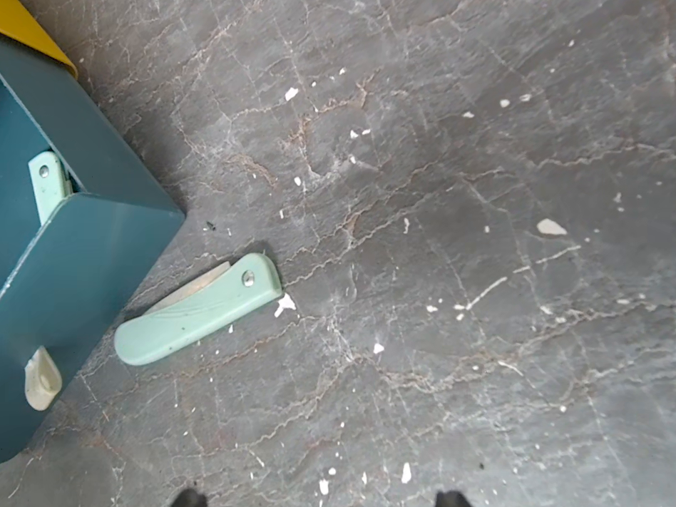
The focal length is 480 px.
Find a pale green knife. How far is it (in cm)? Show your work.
Pixel: (234, 288)
Endpoints: (183, 285), (208, 334)
Size in the image = √((208 - 183)² + (334 - 285)²) = 55 px
Real size ≈ 2.7 cm
Depth = focal length × real size / size in the image = 480 × 2.7 / 55 = 23.6 cm
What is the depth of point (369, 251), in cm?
19.9
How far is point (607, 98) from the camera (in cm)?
16.6
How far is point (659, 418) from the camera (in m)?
0.153
